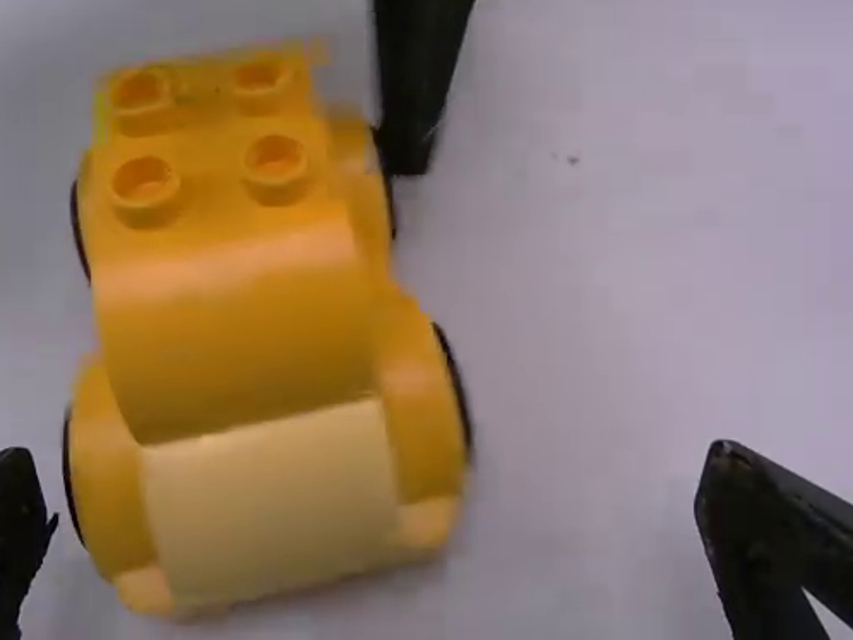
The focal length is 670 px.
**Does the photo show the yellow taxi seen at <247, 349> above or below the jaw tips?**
above

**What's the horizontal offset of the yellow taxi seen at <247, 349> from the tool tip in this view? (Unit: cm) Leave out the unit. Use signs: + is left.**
1.5

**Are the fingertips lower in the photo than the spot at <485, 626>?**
no

